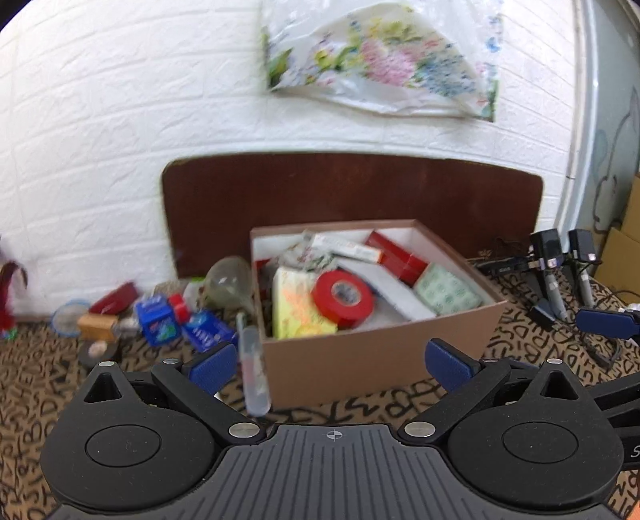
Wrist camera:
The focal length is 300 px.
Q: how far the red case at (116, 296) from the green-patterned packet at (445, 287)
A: Approximately 50.5 centimeters
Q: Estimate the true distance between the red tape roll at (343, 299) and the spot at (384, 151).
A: Approximately 30.7 centimeters
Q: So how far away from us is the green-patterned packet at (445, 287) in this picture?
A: Approximately 36.6 centimeters
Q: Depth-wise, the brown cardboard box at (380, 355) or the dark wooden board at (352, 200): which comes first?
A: The brown cardboard box
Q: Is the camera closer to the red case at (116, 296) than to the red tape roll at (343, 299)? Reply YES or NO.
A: NO
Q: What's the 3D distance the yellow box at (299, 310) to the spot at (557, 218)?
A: Approximately 91.9 centimeters
